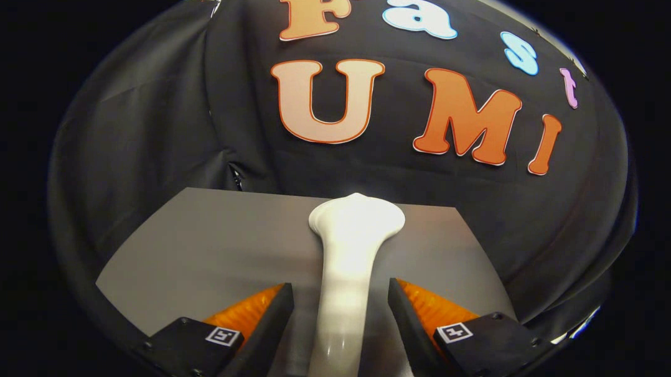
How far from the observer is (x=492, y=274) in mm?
168

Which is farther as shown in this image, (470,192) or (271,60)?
(470,192)

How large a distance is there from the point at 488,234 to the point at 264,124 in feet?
3.296

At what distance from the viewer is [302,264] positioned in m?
0.200

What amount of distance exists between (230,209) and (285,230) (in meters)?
0.107

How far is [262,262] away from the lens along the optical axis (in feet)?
0.657

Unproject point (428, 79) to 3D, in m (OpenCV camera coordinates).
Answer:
(0.255, -0.360, 0.452)

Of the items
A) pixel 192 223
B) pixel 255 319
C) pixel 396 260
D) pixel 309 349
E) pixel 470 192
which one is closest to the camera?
pixel 255 319

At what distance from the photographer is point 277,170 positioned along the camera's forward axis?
759 millimetres

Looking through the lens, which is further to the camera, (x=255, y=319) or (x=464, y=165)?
(x=464, y=165)

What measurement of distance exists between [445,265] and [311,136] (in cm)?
58.0

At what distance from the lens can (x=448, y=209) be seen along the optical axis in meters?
0.287

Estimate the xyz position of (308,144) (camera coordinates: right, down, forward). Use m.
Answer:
(-0.091, -0.170, 0.666)

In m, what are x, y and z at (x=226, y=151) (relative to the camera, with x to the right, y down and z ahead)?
(-0.420, -0.172, 0.702)

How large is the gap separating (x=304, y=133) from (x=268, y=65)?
0.312 meters

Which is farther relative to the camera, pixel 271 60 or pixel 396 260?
pixel 271 60

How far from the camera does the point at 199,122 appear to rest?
0.559m

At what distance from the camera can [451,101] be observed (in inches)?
18.43

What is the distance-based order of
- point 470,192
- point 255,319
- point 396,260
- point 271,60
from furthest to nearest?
point 470,192
point 271,60
point 396,260
point 255,319

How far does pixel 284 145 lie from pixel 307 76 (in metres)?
0.287

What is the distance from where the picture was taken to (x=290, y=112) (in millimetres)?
613

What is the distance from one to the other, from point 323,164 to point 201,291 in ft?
1.939

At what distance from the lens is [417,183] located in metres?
0.634
